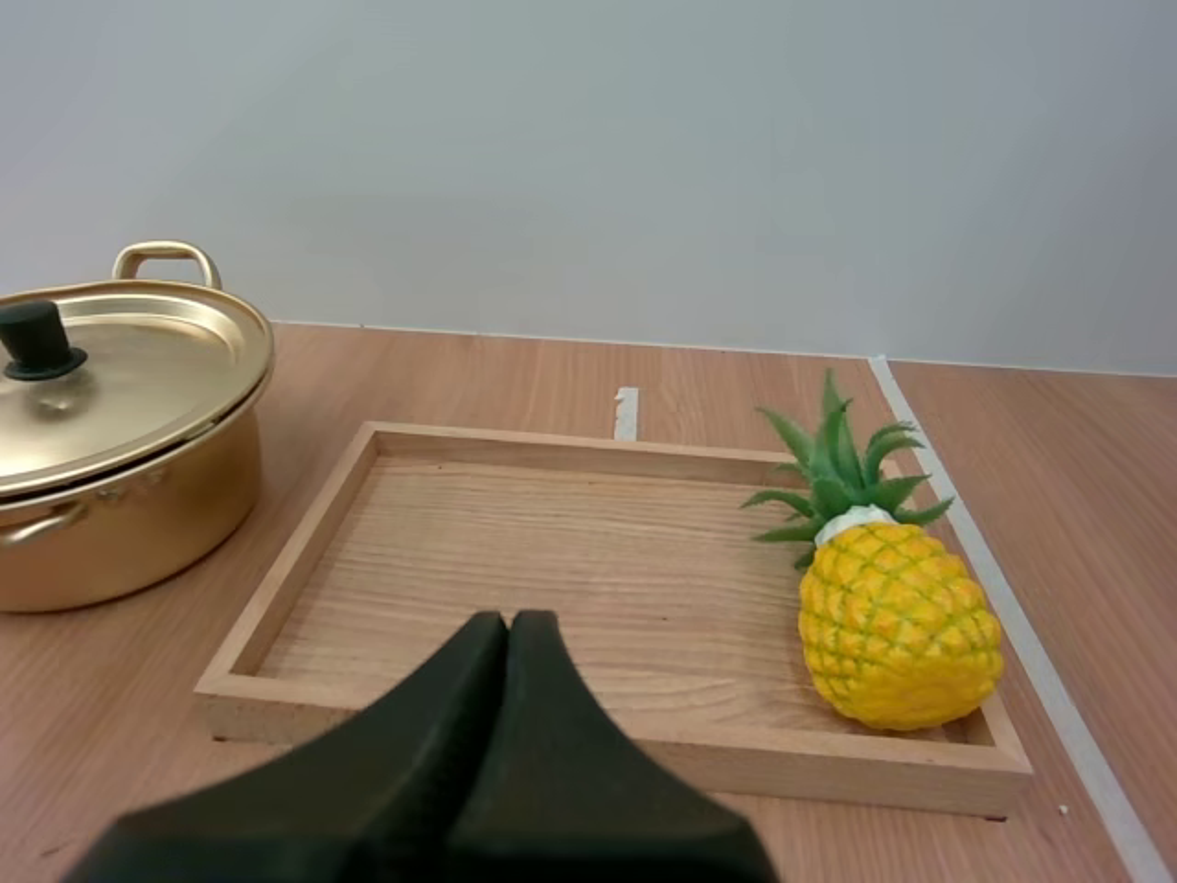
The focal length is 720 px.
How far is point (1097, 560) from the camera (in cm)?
32.4
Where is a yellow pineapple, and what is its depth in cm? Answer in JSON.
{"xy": [900, 617], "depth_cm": 21.0}
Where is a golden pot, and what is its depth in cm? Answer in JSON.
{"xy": [103, 488], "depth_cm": 24.4}
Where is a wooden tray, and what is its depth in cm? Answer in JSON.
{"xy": [552, 552], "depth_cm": 30.5}
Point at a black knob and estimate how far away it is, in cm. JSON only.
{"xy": [35, 341], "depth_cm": 27.4}
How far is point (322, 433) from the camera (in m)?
0.389
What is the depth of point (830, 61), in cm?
37.2
